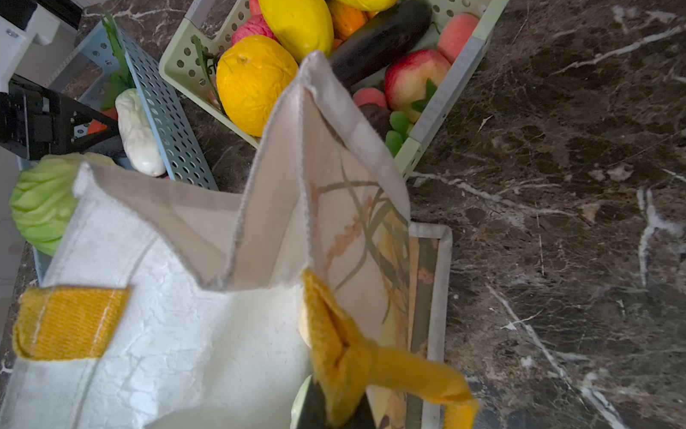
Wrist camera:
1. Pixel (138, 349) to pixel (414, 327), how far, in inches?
I get 8.3 in.
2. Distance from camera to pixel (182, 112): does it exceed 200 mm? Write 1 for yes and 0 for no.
1
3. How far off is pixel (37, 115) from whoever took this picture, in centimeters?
It's about 28.2 cm away.
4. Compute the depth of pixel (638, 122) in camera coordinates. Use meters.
About 0.240 m from the camera.
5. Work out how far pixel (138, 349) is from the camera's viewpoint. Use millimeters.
It's about 179 mm away.
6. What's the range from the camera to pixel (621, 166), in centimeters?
23.8 cm from the camera.
